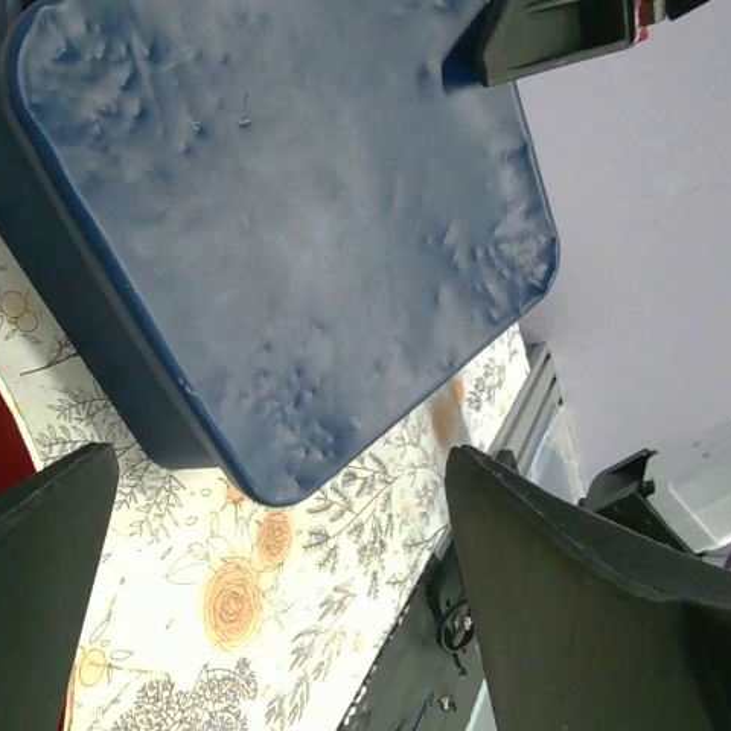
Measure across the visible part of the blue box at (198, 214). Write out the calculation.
True size ≈ 19.4 cm
Edges: (51, 312), (460, 41)
Apparent size = sqrt((460 - 51)^2 + (312 - 41)^2) = 491 px
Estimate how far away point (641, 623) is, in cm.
6.8
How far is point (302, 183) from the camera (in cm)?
23.5
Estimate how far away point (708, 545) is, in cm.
41.0
